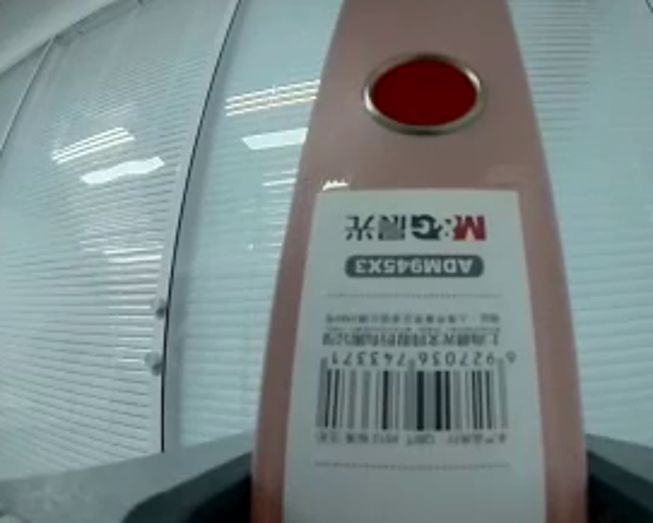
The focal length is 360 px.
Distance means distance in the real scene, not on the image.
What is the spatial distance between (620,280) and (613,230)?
0.293 feet

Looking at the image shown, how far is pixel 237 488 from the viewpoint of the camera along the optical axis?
72mm

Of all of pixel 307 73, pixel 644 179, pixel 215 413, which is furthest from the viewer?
pixel 307 73

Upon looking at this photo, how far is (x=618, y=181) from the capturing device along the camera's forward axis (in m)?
0.488

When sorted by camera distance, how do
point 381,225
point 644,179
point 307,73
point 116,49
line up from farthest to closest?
1. point 116,49
2. point 307,73
3. point 644,179
4. point 381,225

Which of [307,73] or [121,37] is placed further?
[121,37]

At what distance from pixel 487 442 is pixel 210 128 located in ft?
3.011

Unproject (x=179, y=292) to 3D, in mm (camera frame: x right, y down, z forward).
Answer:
(-299, 63, 750)

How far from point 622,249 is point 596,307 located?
113 millimetres

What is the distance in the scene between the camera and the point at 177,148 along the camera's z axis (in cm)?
86.1

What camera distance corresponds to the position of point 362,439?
67 mm

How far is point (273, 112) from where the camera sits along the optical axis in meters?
0.802

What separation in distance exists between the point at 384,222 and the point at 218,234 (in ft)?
2.351

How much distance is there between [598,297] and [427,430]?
56.8cm

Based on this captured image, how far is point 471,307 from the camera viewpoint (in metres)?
0.070

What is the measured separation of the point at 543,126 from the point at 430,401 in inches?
27.09

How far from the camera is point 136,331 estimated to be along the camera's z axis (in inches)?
29.91

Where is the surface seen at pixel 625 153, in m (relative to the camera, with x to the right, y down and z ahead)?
(0.525, -0.202, 0.492)

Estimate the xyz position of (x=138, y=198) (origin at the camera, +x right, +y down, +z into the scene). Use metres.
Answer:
(-0.450, -0.143, 0.861)

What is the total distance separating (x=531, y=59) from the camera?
61.1 centimetres

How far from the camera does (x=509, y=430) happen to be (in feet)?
0.194

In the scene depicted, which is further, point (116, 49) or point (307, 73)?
point (116, 49)

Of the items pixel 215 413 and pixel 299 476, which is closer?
pixel 299 476
